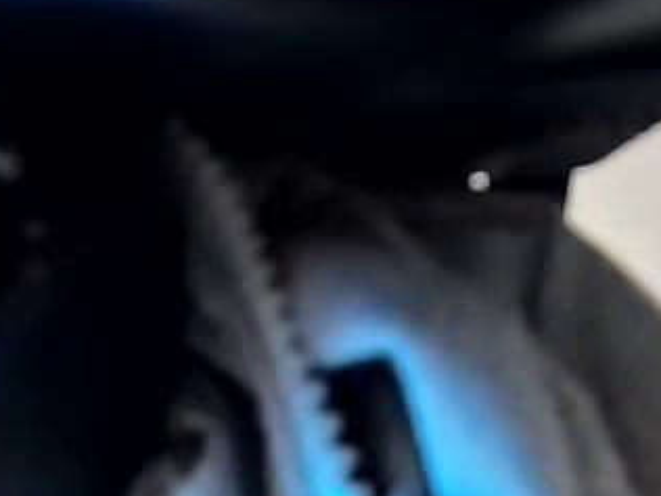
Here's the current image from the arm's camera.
In camera coordinates, pixel (339, 363) has a depth of 0.066 metres.
The distance between the camera and pixel (622, 42) comes out to 0.061 metres.
In the real scene, pixel (586, 411) and pixel (369, 283) are separated by 0.031 metres, point to point.
The vector from pixel (593, 484) to pixel (339, 363) has a length of 0.032 metres.
The distance from pixel (624, 84) to pixel (381, 302) is 0.034 metres.
